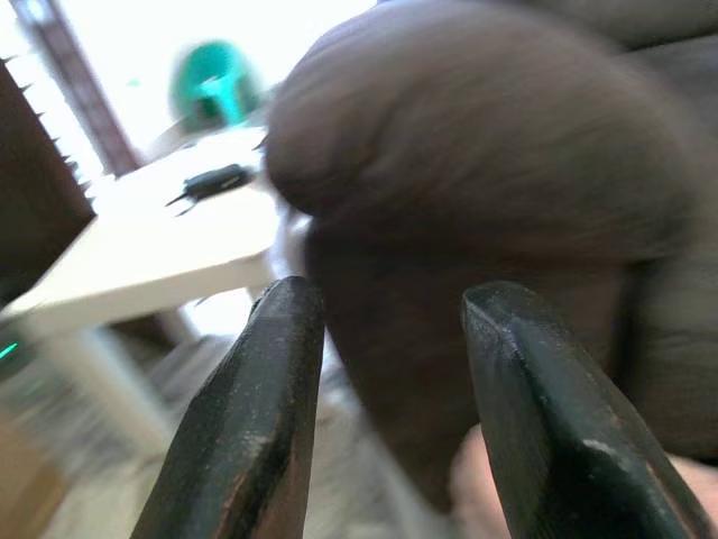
Is the spot at pixel 149,435 nearer than 1 m to the camera or not? (Y/N) Y
Is the spot at pixel 653,135 nearer than 0.6 m to the camera or not? (Y/N) Y
Is the spot at pixel 122,463 nearer than 2 m to the camera or not? (Y/N) Y
Is the spot at pixel 157,230 nearer than 0.3 m to the camera or not? (Y/N) N
